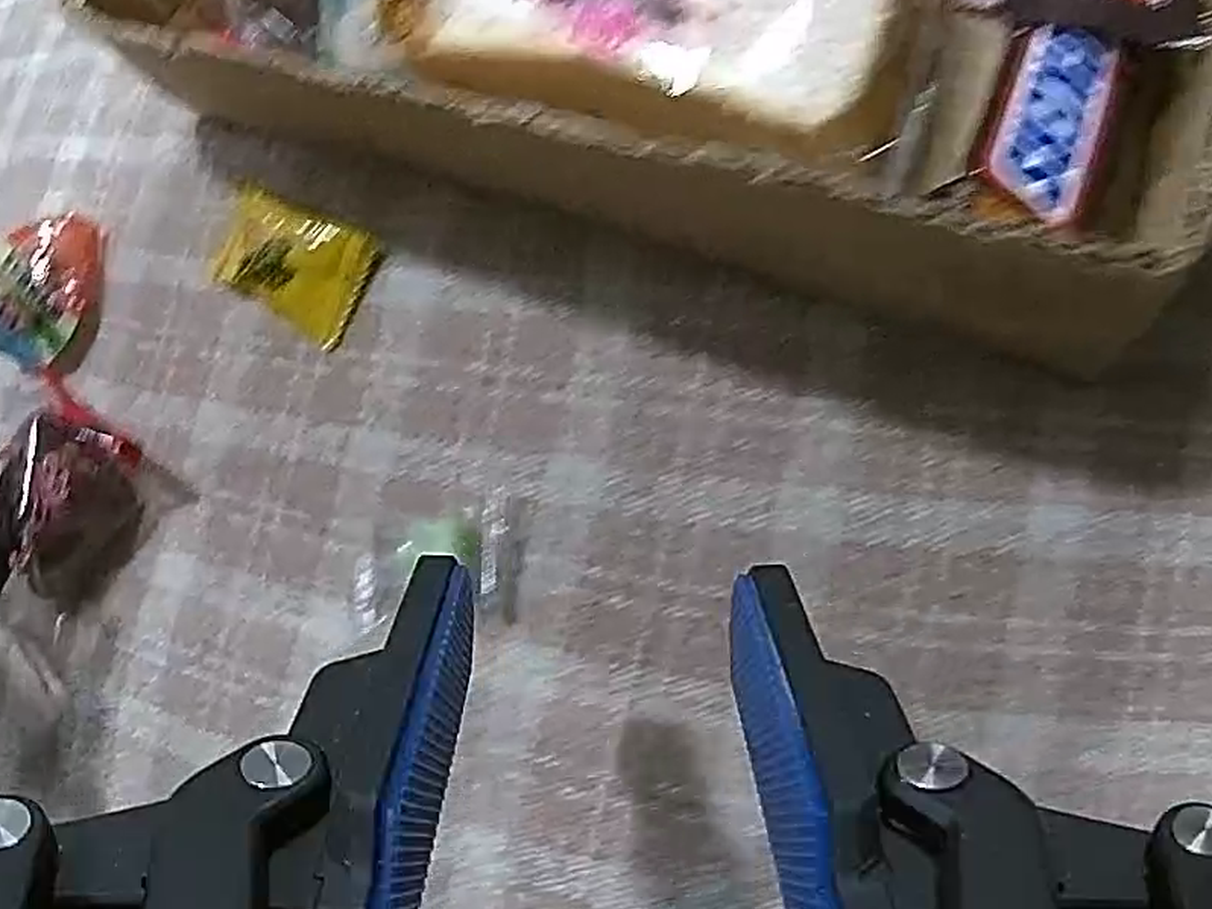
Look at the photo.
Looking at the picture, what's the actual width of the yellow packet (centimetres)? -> 2.5 centimetres
